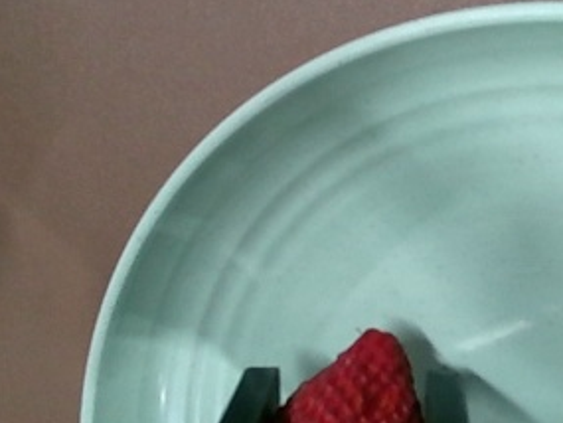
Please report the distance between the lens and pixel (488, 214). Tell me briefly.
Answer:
Maybe 15.0 cm.
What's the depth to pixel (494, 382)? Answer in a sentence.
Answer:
Pixel (494, 382) sits about 15.6 cm away.
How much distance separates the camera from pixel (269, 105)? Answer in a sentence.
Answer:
I'd say 14.8 cm.
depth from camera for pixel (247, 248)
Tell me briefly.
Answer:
Roughly 16.4 cm.
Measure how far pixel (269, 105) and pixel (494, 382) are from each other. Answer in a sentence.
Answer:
I get 7.3 cm.
